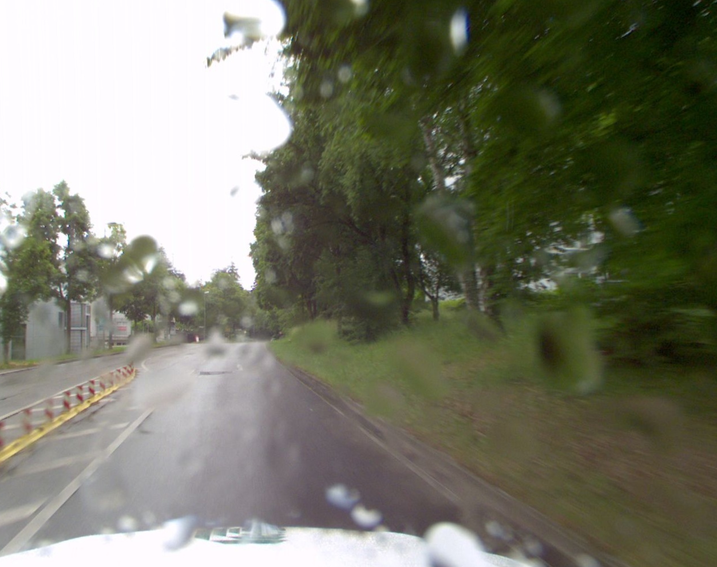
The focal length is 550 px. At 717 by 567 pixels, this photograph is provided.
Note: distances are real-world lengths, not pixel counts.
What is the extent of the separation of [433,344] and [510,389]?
551 centimetres

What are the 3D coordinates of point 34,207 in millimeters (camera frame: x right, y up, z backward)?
(-17627, 4208, -27410)

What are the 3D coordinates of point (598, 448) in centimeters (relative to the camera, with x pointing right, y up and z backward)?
(213, -152, -570)

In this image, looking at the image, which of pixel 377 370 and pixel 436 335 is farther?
pixel 436 335

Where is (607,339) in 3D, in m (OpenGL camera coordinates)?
(3.50, -0.84, -9.16)

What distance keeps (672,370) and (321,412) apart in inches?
198

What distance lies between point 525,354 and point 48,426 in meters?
9.06

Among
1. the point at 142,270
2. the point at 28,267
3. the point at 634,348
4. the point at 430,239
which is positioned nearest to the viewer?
the point at 634,348

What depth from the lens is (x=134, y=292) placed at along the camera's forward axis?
46373mm

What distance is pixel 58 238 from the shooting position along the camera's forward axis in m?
28.6

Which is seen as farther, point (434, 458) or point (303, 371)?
point (303, 371)

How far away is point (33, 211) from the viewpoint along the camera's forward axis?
90.8 ft

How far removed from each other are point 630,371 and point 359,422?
155 inches

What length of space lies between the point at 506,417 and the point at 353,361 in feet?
31.5

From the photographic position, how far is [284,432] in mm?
7758

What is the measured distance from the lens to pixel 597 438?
6.02 meters

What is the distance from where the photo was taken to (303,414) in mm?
9338

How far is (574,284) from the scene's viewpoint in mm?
28525

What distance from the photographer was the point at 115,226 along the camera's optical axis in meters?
34.7

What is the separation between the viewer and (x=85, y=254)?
89.3 ft

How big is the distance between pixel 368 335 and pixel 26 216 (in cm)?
2041

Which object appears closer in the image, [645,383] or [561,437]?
[561,437]

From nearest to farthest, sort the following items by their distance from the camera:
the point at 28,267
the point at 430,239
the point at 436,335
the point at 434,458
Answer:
1. the point at 434,458
2. the point at 436,335
3. the point at 28,267
4. the point at 430,239
